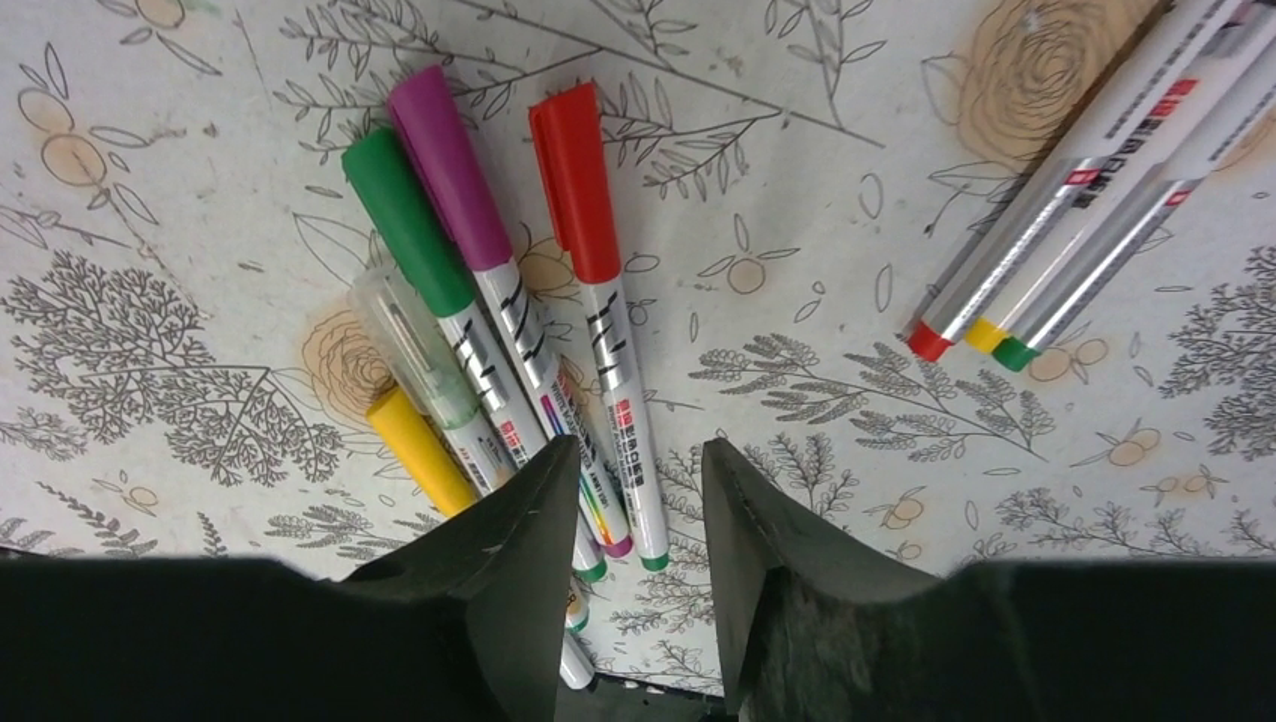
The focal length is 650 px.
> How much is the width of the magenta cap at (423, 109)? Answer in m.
Looks like 0.012 m.
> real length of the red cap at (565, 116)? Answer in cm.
Best guess, 4.0 cm.
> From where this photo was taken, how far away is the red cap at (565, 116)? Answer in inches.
5.1 in from the camera.
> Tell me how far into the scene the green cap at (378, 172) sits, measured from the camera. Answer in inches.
5.2 in, roughly.
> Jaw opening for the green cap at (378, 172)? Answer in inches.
Somewhere near 0.5 in.
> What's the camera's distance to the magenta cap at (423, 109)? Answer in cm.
It's roughly 12.6 cm from the lens.
